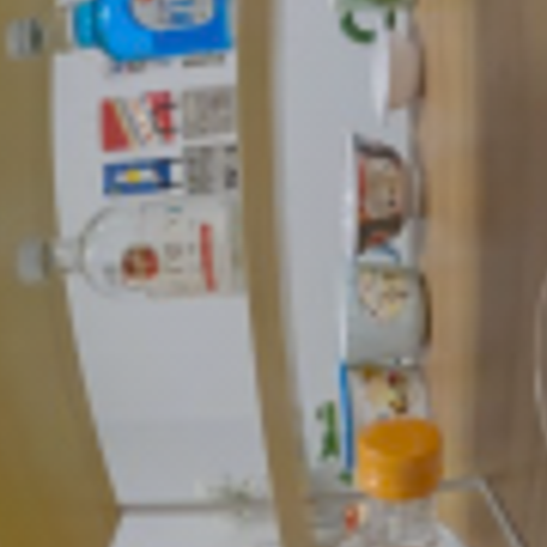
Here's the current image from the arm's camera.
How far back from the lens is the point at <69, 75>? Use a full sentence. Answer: The point at <69, 75> lies at roughly 195 centimetres from the camera.
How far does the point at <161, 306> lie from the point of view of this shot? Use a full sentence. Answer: Looking through the camera, the point at <161, 306> is about 214 centimetres away.
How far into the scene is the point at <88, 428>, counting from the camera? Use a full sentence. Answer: Relative to the camera, the point at <88, 428> sits at a depth of 39 centimetres.
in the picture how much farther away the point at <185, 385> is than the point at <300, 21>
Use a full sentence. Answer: The difference in camera distance, the point at <185, 385> minus the point at <300, 21>, is 33 centimetres.
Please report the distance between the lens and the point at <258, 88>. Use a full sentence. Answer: The depth at the point at <258, 88> is 16 centimetres.
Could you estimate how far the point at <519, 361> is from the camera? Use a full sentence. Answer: Looking through the camera, the point at <519, 361> is about 33 centimetres away.
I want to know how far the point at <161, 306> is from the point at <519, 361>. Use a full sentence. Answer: The point at <161, 306> and the point at <519, 361> sit about 192 centimetres from each other.
